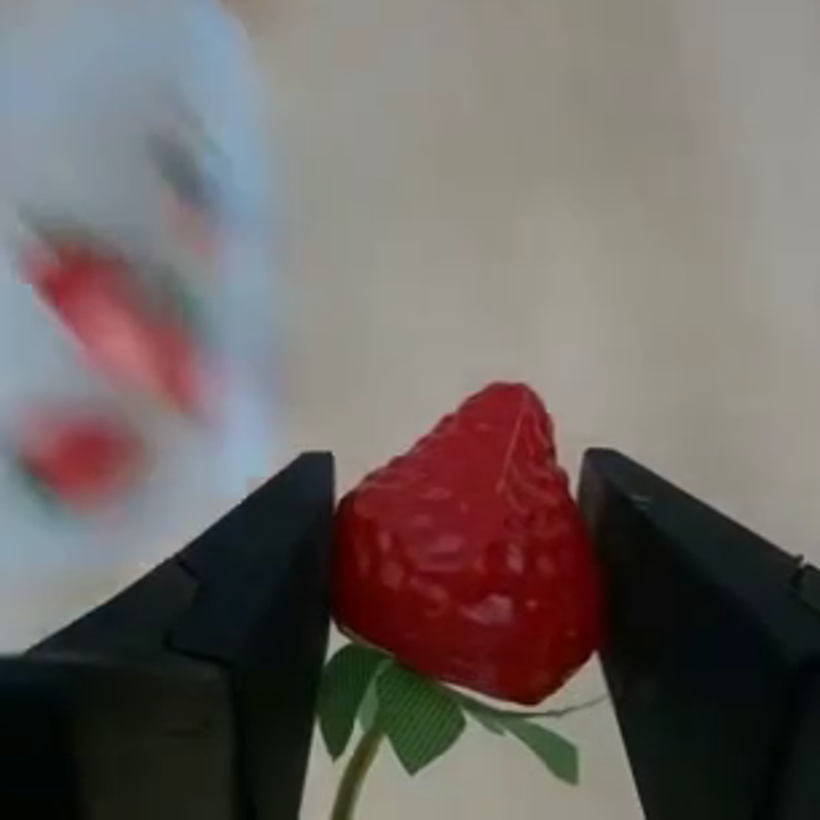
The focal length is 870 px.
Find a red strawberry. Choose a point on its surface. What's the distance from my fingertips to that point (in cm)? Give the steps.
Where the fingertips would meet: pixel (463, 497), depth ≈ 11.0 cm
Red strawberry: pixel (467, 574), depth ≈ 9.1 cm
Forward = object depth − fingertip depth = 9.1 − 11.0 = -1.9 cm
Right of the fingertips ≈ -0.1 cm
Down from the fingertips ≈ 0.5 cm
Total distance = √(forward² + right² + down²) = √((-1.9)² + (-0.1)² + 0.5²) = 2.0 cm
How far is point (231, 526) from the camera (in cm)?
8.3
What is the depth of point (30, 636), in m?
0.298
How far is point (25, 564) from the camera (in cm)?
30.6
